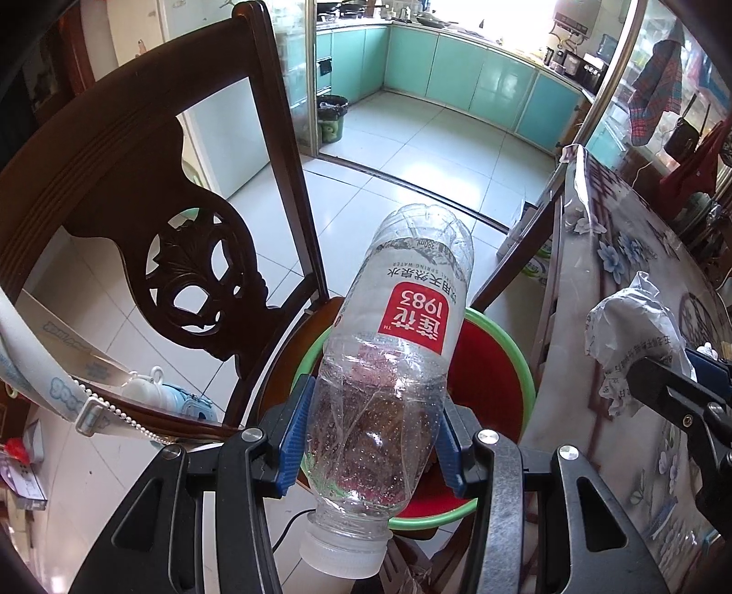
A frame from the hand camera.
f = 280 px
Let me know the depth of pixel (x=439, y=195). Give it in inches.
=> 54 inches
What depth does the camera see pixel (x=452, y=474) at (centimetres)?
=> 7 centimetres
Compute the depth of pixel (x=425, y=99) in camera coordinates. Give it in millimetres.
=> 2004 millimetres
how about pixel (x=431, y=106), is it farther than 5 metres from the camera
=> no
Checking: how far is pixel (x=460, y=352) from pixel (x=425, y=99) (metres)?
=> 2.60 metres
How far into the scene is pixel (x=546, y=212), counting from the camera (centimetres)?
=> 58 centimetres
